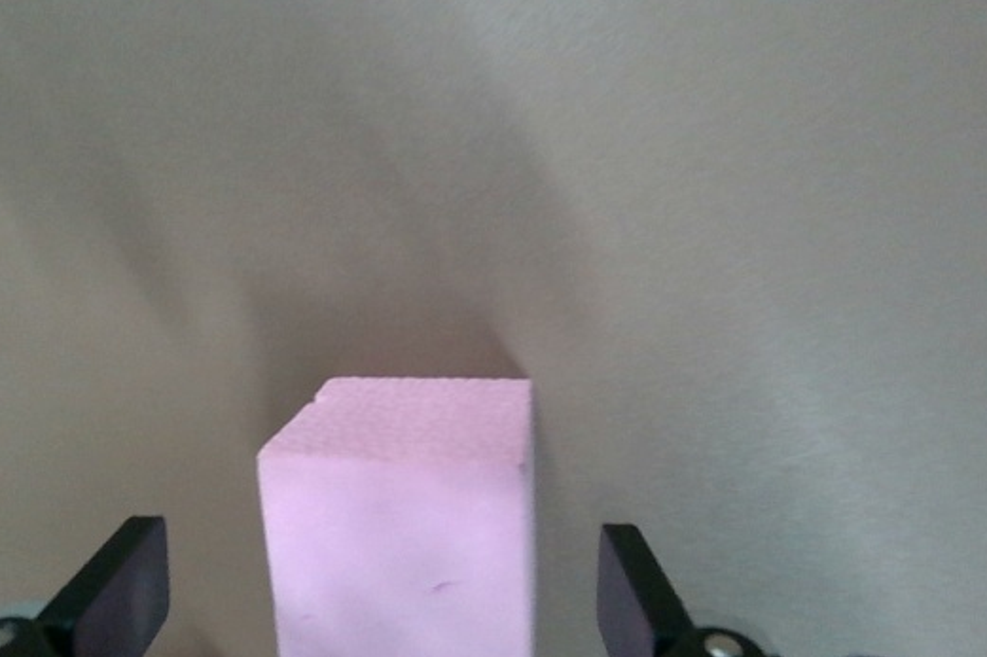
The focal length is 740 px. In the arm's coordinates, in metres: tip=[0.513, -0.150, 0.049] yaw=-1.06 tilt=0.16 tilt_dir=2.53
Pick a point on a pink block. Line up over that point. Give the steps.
Pink block: at (396, 485)
Spot straight below the gripper: (384, 561)
Gap right in the picture ≈ 0.004 m
Gap up in the picture ≈ 0.020 m
Picture right, in the arm's axes = (cos(yaw), sin(yaw)) = (cos(-1.06), sin(-1.06)) = (0.489, -0.872)
Picture up, in the arm's axes = (-sin(yaw), cos(yaw)) = (0.872, 0.489)
Move = gap right × picture right + gap up × picture up = 0.004 × (0.489, -0.872) + 0.020 × (0.872, 0.489) = (0.019, 0.006) m
Target = tip + move = (0.513, -0.150) + (0.019, 0.006) = (0.532, -0.144) m
Distance to move = √(0.019² + 0.006²) = 0.01992 m
Lined up already (within 0.02 m)? 0.01992 < 0.02, so yes
